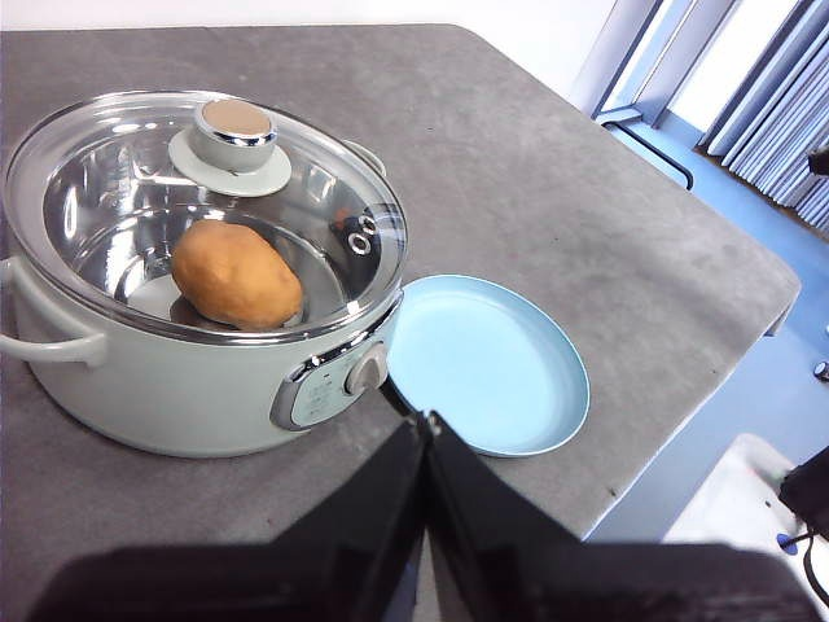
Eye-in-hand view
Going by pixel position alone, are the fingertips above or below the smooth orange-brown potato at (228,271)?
Below.
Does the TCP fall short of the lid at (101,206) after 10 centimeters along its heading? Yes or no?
Yes.
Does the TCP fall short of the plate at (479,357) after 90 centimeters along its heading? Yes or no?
No.
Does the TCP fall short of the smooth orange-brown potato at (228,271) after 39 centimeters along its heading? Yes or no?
No.
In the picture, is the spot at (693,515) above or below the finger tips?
Below.
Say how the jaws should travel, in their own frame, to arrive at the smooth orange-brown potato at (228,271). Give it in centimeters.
Left 12.5 centimeters, down 3.6 centimeters, forward 24.7 centimeters.
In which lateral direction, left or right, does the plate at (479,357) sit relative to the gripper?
Right.
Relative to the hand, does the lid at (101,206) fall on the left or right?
Left.
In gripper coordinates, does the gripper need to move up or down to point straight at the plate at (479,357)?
Down.
